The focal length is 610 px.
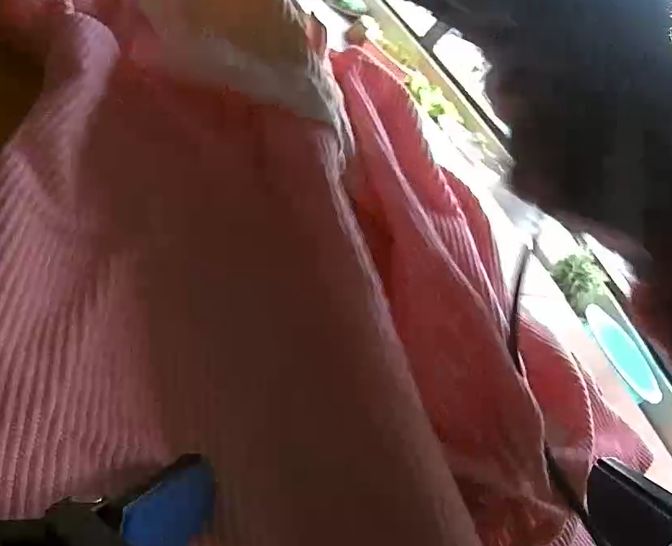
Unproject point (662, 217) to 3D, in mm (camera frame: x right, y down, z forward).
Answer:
(150, -28, 253)

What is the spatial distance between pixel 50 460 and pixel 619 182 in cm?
24.4

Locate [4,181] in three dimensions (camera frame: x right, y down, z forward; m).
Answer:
(-0.100, -0.029, 0.164)

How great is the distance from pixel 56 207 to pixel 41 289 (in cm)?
3.3

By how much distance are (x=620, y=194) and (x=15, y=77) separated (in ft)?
0.883

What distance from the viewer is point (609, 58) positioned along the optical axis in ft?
0.798

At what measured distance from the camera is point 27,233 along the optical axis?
16.0cm

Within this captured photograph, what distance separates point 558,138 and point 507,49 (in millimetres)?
49

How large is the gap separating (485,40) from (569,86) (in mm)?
47

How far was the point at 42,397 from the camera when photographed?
134mm

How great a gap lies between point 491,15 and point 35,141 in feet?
0.672

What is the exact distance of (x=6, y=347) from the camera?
0.439 ft

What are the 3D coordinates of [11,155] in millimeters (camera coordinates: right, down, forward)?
(-104, -39, 172)

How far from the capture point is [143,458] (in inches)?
5.58

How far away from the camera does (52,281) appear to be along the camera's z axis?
158mm

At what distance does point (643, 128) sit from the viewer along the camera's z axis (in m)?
0.244

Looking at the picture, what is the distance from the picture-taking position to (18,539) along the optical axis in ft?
0.269

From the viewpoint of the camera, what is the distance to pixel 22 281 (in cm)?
14.9
